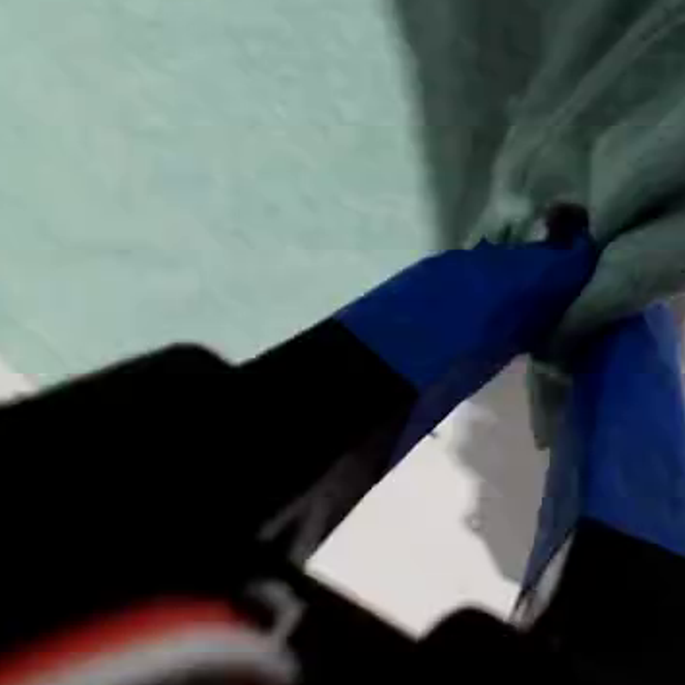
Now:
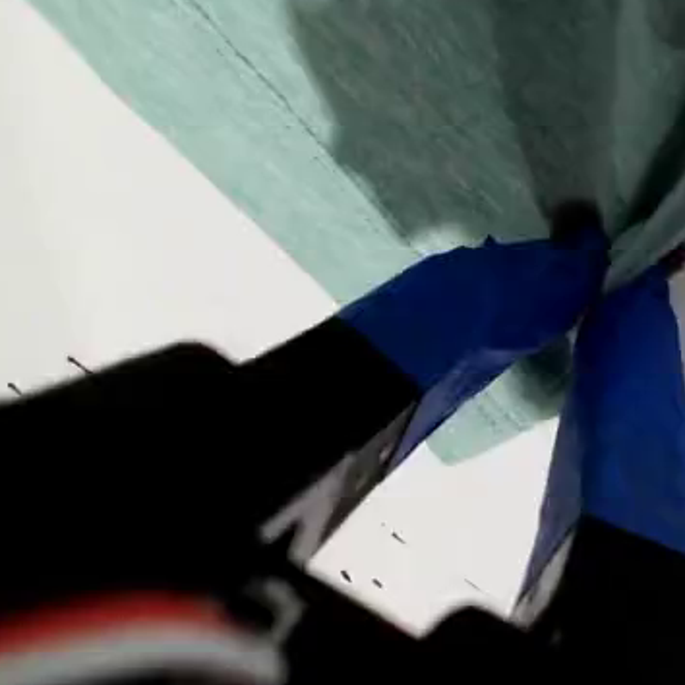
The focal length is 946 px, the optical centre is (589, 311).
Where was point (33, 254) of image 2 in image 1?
out of view
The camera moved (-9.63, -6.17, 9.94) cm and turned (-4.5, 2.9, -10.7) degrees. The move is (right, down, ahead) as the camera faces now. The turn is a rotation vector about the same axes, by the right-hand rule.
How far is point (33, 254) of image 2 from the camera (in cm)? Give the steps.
Match in image 1: out of view, so can't triangulate
Depth ≈ 21.1 cm
